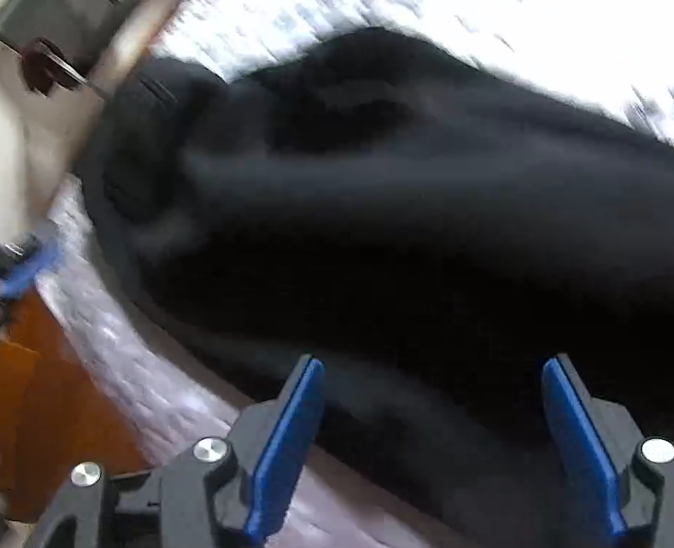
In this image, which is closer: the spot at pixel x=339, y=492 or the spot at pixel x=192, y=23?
the spot at pixel x=339, y=492
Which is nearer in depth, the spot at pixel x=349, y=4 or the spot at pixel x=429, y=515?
the spot at pixel x=429, y=515
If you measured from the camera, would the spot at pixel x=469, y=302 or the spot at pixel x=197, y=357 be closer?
the spot at pixel x=469, y=302
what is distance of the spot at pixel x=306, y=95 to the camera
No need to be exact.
9 inches
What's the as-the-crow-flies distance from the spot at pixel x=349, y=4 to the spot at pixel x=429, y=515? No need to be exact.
13 inches
